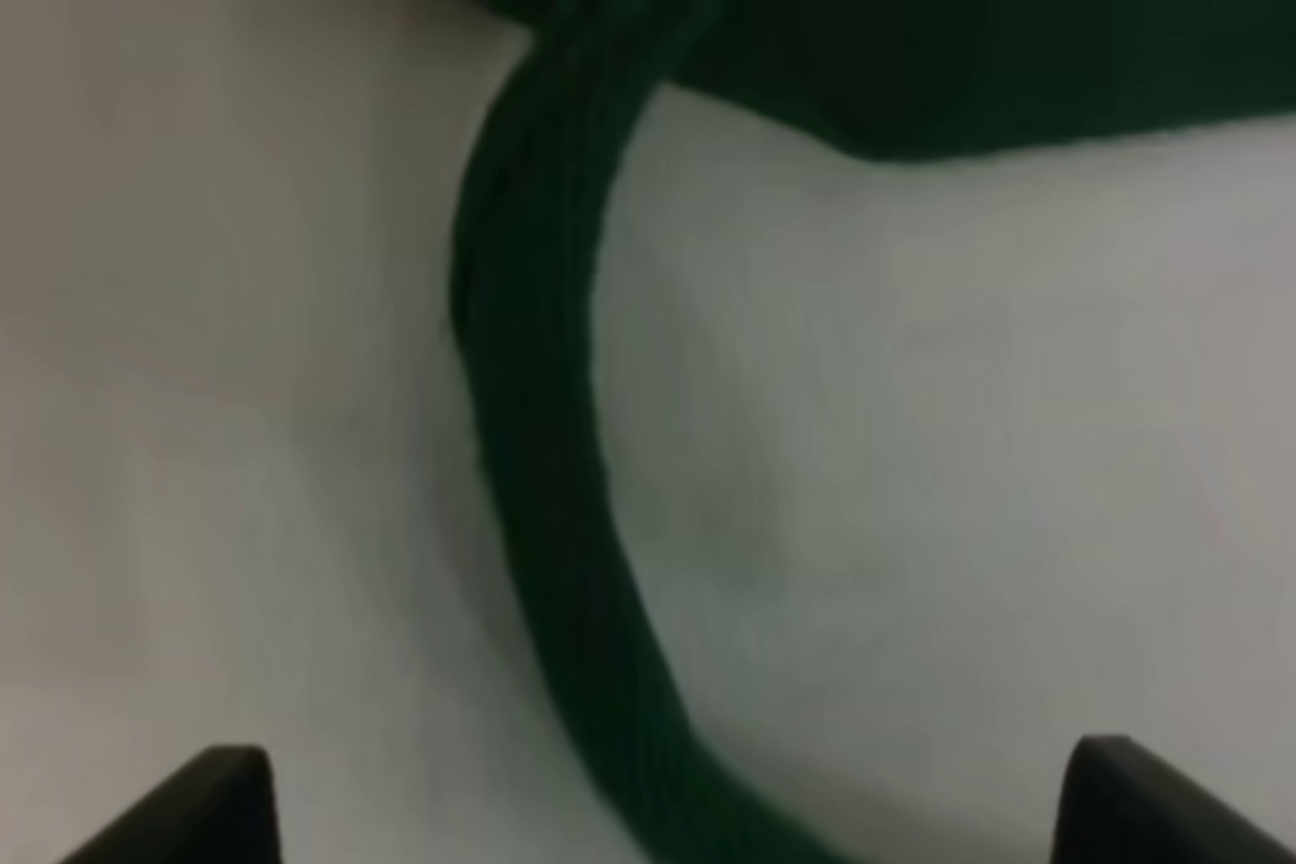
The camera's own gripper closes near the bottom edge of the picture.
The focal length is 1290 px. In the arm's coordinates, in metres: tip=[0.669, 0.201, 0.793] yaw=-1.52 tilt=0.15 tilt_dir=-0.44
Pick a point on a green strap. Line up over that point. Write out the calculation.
Green strap: at (561, 122)
Spot straight below the gripper: (628, 640)
Error right in the picture ≈ -0.007 m
Error up in the picture ≈ 0.066 m
Picture right, in the arm's axes = (cos(yaw), sin(yaw)) = (cos(-1.52), sin(-1.52)) = (0.051, -0.999)
Picture up, in the arm's axes = (-sin(yaw), cos(yaw)) = (0.999, 0.051)
Move = error right · picture right + error up · picture up = -0.007 · (0.051, -0.999) + 0.066 · (0.999, 0.051) = (0.066, 0.010) m
Goal = tip + move = (0.669, 0.201) + (0.066, 0.010) = (0.735, 0.211) m
Distance to move = √(0.066² + 0.010²) = 0.067 m
Lined up before the move (within 0.02 m)? 0.067 ≥ 0.02, so no
